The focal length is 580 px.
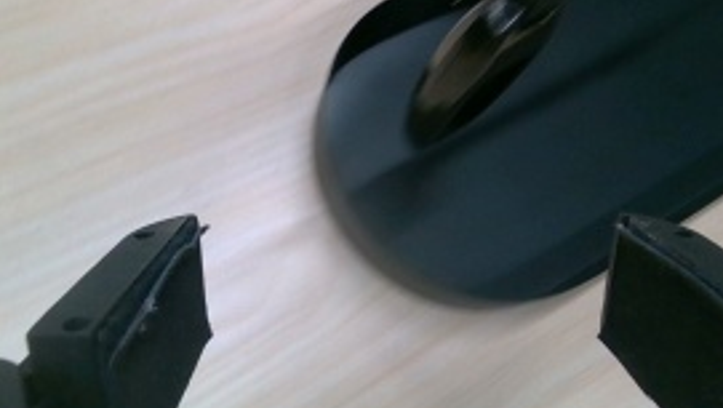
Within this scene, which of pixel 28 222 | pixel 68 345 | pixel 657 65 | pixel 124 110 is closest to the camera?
pixel 68 345

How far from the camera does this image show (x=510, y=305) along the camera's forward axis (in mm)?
262

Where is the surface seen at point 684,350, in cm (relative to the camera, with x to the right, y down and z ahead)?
(4.5, 2.0, 8.1)

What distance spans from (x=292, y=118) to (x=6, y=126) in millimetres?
120

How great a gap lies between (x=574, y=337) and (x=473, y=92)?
0.426ft

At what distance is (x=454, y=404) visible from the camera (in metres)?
0.244

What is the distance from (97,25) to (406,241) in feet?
0.561

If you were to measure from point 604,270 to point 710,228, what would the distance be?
7.8 cm

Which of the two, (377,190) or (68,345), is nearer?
(68,345)

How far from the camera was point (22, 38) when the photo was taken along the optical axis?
25.2cm

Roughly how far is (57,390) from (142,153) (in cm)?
19.7

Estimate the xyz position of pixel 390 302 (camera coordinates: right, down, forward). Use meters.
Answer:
(0.013, 0.043, 0.251)

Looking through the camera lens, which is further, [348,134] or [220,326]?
[348,134]

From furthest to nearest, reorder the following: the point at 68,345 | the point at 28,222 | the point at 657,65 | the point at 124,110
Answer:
1. the point at 657,65
2. the point at 124,110
3. the point at 28,222
4. the point at 68,345

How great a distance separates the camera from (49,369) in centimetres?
6.4

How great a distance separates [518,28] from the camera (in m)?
0.187

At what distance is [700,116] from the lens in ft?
1.038

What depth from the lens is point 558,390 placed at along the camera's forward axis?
0.255 metres

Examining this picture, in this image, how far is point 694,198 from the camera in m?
0.296

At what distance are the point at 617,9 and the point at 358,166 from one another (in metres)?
0.181

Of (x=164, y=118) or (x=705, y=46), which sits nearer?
(x=164, y=118)

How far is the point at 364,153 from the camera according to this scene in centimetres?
26.7

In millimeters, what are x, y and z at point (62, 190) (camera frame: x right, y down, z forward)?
(-123, -5, 235)
